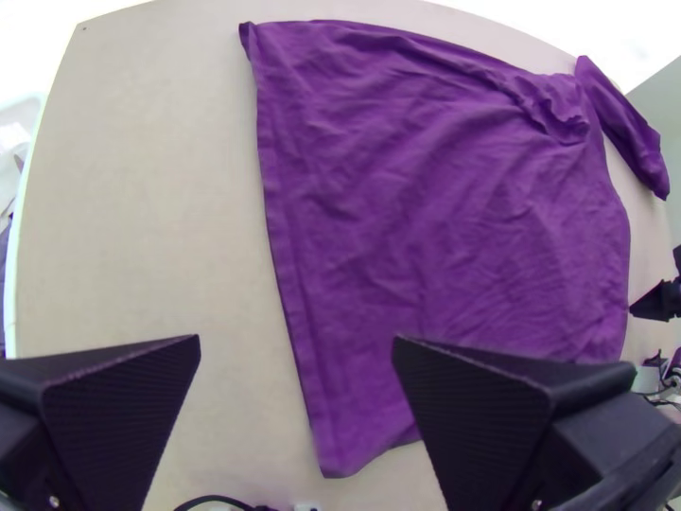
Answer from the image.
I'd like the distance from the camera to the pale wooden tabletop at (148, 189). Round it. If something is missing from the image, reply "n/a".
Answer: roughly 27 cm
